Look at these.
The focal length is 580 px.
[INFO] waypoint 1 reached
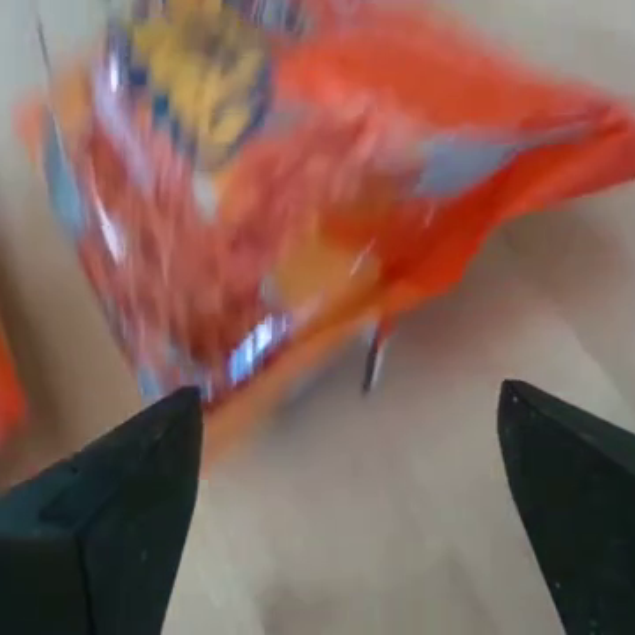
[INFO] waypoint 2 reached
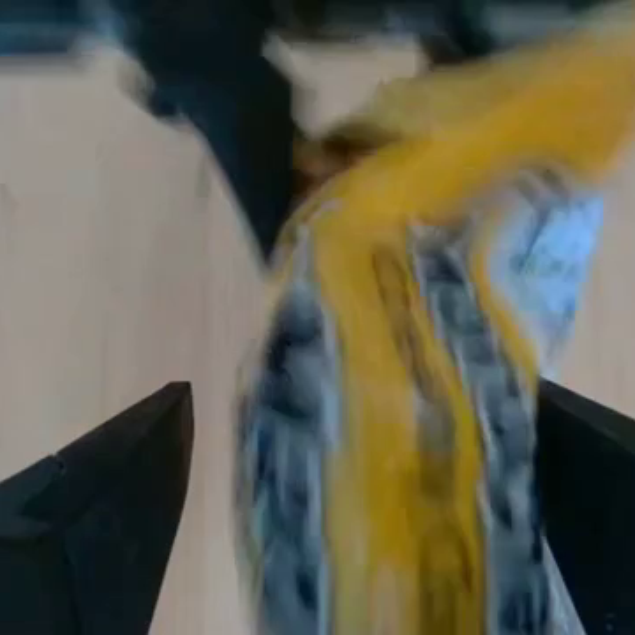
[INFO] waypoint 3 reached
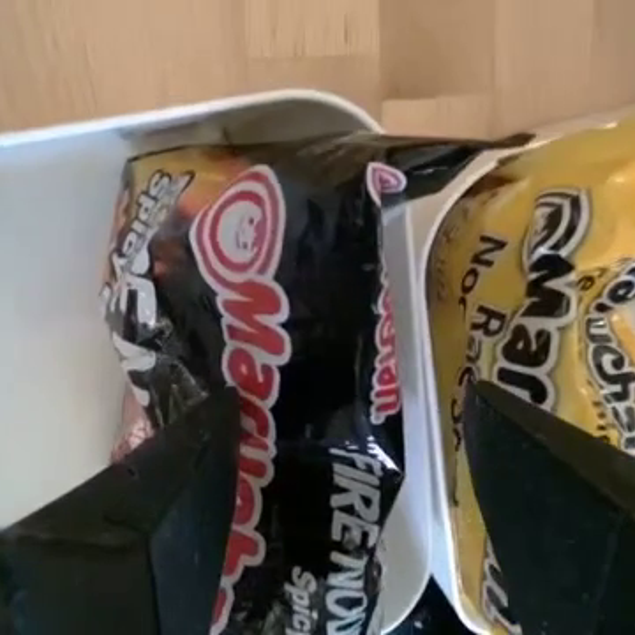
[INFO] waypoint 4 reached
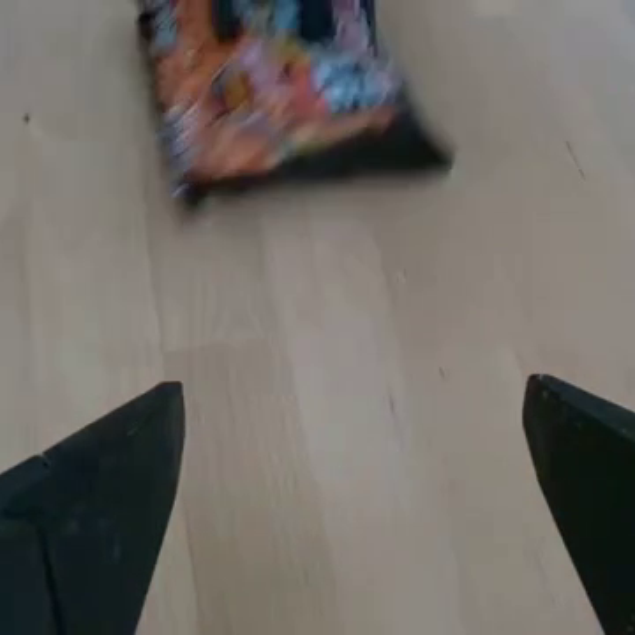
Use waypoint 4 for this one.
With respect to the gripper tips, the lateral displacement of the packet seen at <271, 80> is 2 cm to the left.
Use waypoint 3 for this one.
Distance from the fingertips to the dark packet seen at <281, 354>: 2 cm.
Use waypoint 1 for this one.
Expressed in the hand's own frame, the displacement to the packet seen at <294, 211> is 1 cm to the left, 3 cm up and 2 cm forward.
